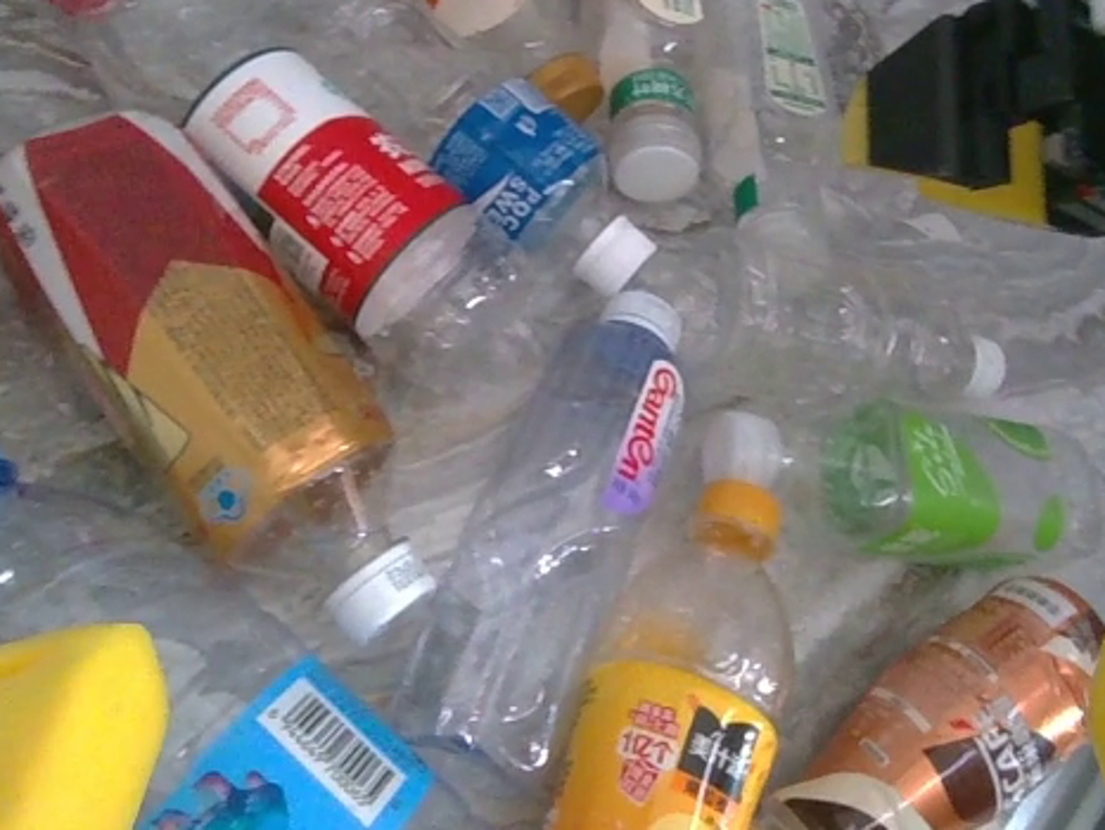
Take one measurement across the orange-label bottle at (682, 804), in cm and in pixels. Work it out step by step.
Physical span ~ 5.3 cm
Opposite edges: (568, 772), (749, 823)
Span in pixels = sqrt((749 - 568)**2 + (823 - 772)**2) = 188 px
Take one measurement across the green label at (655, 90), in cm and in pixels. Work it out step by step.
Physical span ~ 3.6 cm
Opposite edges: (612, 92), (690, 89)
Span in pixels = sqrt((690 - 612)**2 + (92 - 89)**2) = 78 px
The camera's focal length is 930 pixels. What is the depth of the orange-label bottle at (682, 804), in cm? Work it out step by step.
Depth = focal length * physical span / span in pixels = 930 * 5.3 / 188 = 26.2 cm
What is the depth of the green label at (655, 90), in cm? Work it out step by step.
Depth = focal length * physical span / span in pixels = 930 * 3.6 / 78 = 42.9 cm
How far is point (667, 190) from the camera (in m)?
0.423
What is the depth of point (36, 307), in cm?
28.4
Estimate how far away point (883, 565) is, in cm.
39.0
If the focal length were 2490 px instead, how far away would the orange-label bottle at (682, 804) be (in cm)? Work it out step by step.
Depth = focal length * physical span / span in pixels = 2490 * 5.3 / 188 = 70.2 cm
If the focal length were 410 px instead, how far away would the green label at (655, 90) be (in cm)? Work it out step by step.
Depth = focal length * physical span / span in pixels = 410 * 3.6 / 78 = 18.9 cm
